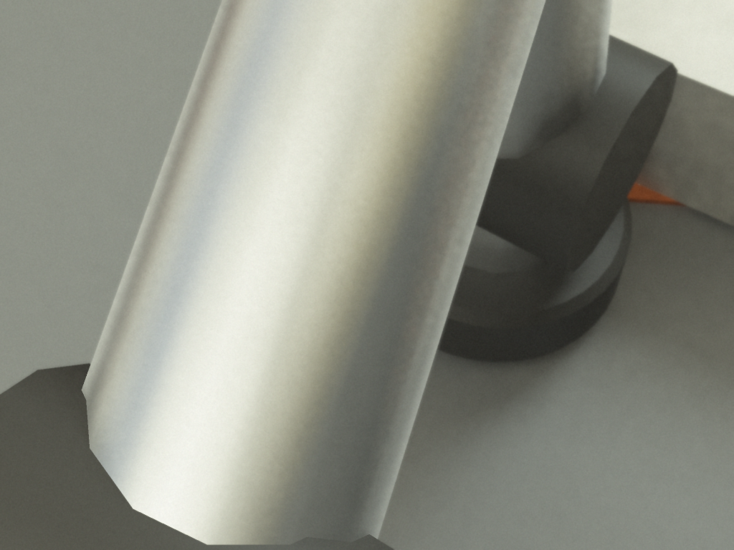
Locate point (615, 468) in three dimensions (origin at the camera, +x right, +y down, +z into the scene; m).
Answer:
(0.097, 0.076, 0.511)

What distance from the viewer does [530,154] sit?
1.451 feet

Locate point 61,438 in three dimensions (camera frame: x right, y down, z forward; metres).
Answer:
(-0.055, 0.030, 0.237)

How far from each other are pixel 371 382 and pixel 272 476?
0.026 metres

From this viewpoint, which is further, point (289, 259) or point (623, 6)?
point (623, 6)

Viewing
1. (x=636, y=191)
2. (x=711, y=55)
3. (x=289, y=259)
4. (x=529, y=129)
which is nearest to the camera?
(x=289, y=259)

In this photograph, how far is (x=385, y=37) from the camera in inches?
9.54

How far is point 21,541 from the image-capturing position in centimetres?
22.2

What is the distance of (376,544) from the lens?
9.63 inches

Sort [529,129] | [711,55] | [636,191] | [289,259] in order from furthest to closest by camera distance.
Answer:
[711,55] → [636,191] → [529,129] → [289,259]

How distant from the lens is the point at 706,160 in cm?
55.0

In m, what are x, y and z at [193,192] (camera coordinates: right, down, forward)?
(-0.032, -0.015, 0.244)

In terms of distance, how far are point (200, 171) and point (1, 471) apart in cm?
6.5

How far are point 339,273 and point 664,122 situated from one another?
13.46 inches

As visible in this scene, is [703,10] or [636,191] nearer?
[636,191]

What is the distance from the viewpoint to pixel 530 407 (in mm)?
525

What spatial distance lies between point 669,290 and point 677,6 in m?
0.163

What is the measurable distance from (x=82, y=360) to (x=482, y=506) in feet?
0.568

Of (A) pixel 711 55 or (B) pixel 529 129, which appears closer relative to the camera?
(B) pixel 529 129

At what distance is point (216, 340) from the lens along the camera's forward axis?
0.232 meters

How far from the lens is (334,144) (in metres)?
0.238

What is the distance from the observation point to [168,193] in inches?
9.85

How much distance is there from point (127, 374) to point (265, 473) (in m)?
0.032
